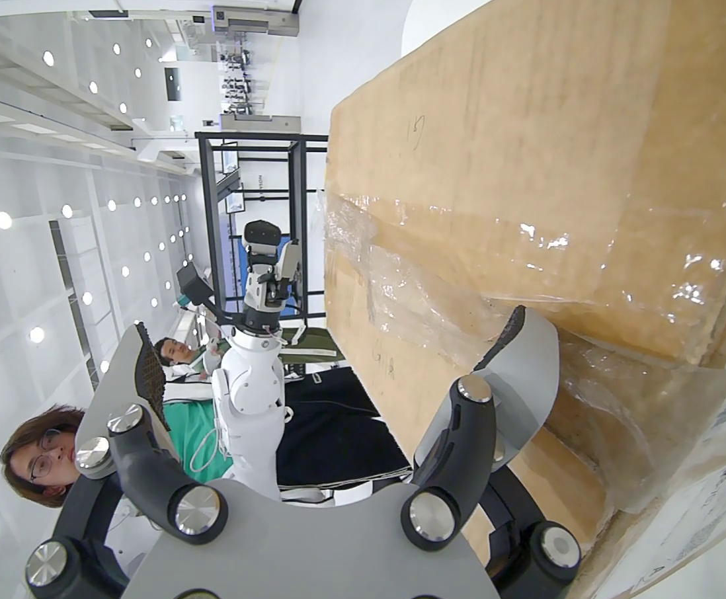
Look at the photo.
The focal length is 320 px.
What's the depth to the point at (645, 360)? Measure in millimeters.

About 86 millimeters.

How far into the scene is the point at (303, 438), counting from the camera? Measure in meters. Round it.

About 0.87 meters.

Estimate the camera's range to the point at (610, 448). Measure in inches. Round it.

About 3 inches.

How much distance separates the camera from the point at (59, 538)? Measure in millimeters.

About 54 millimeters.

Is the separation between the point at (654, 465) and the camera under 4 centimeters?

No.

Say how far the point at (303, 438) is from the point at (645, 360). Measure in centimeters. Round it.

About 90 centimeters.

